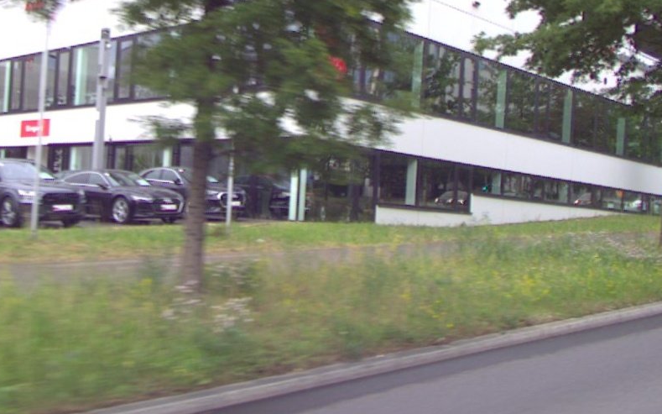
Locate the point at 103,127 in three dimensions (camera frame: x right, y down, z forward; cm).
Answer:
(-739, -250, 2628)

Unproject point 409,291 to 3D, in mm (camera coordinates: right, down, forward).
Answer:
(883, 968, 10318)

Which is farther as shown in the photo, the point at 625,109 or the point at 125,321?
the point at 625,109

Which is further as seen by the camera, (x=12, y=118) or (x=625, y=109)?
(x=12, y=118)

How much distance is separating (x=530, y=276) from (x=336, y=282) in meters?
3.94

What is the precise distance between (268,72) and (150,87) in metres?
1.06

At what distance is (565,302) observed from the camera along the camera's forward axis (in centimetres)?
1123

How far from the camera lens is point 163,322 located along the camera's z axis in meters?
7.25

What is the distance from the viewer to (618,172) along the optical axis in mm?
43165

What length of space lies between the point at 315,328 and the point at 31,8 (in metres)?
3.98

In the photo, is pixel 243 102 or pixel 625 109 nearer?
pixel 243 102

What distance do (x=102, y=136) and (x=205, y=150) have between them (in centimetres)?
2473

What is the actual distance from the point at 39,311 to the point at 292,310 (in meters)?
2.79

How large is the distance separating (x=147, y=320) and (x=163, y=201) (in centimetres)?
1481

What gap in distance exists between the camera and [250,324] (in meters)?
7.86

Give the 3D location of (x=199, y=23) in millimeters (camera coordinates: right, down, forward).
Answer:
(-1209, -1627, 7553)

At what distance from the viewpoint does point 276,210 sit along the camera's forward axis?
91.2 ft

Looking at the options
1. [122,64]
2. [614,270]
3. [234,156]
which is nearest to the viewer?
[234,156]

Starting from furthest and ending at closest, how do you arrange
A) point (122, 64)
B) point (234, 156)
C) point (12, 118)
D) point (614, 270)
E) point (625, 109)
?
point (12, 118)
point (625, 109)
point (614, 270)
point (122, 64)
point (234, 156)

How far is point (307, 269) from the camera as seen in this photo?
10.8 metres

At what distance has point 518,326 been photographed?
9657mm

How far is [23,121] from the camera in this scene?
3547cm

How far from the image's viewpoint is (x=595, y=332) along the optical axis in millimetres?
10529
